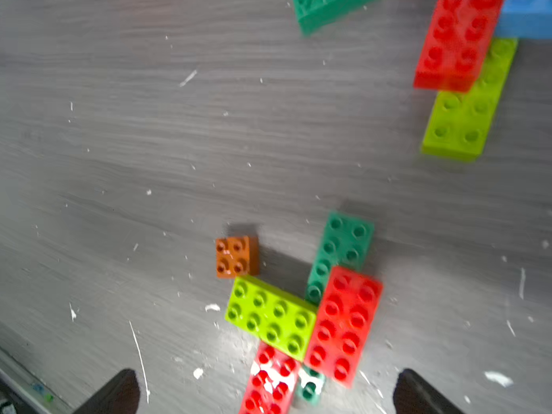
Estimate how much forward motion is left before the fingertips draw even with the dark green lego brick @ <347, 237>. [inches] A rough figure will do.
Still 4 in.

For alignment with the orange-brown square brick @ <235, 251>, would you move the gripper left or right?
Should be left.

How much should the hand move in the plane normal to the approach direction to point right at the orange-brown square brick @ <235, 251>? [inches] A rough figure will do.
Go 1 in to the left and 1 in down.

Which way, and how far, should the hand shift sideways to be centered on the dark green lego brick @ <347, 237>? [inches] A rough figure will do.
Approximately 2 in to the right.

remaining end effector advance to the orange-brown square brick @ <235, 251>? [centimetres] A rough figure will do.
Around 12 cm to go.

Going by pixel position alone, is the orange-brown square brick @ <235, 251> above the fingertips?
Yes.

